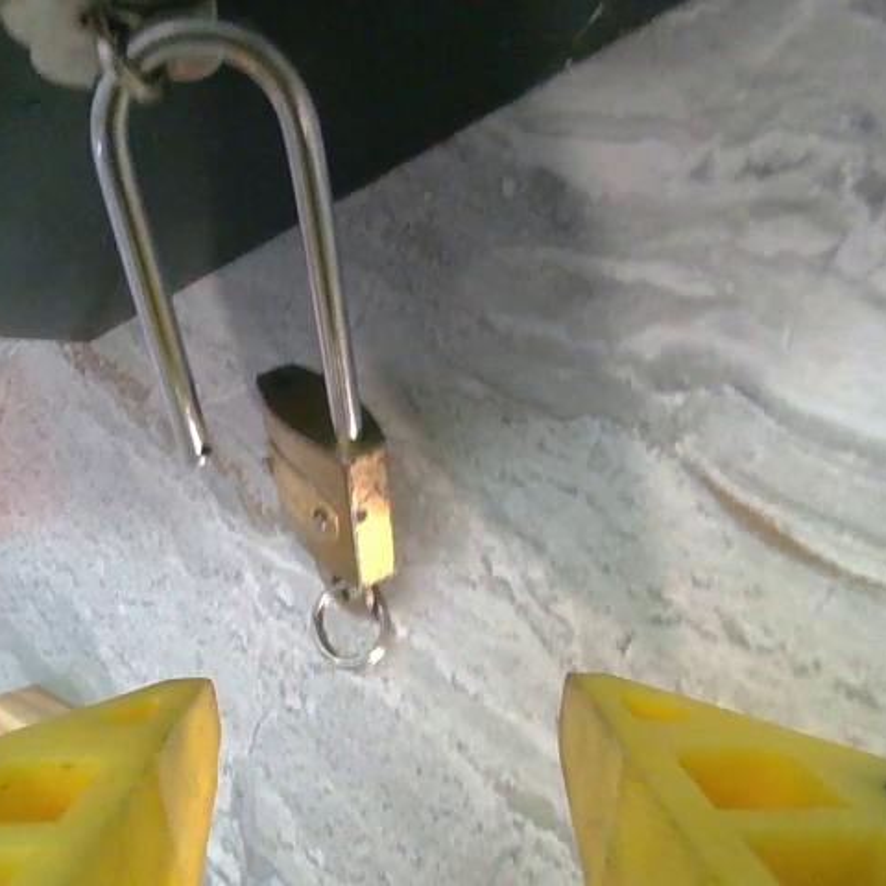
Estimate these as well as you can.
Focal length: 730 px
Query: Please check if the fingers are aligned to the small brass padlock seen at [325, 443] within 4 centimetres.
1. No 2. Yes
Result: 2. Yes
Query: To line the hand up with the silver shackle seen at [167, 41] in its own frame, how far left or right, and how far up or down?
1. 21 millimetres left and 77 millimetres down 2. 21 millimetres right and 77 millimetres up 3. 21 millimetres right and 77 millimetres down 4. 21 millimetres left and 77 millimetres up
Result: 4. 21 millimetres left and 77 millimetres up
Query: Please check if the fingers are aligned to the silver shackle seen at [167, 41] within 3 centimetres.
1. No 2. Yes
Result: 1. No
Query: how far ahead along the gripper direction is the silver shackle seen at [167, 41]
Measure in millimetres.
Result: 9 millimetres
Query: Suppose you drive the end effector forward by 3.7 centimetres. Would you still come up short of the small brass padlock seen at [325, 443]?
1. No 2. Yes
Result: 1. No
